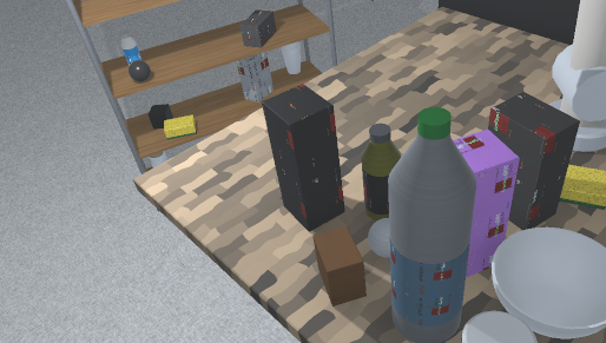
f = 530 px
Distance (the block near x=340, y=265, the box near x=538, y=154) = 29.3 cm
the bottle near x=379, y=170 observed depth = 75.3 cm
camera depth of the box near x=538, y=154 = 67.6 cm
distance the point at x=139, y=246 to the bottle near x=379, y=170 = 130.5 cm
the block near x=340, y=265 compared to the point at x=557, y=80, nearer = The block near x=340, y=265
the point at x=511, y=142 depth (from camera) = 71.1 cm
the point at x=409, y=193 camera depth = 50.7 cm
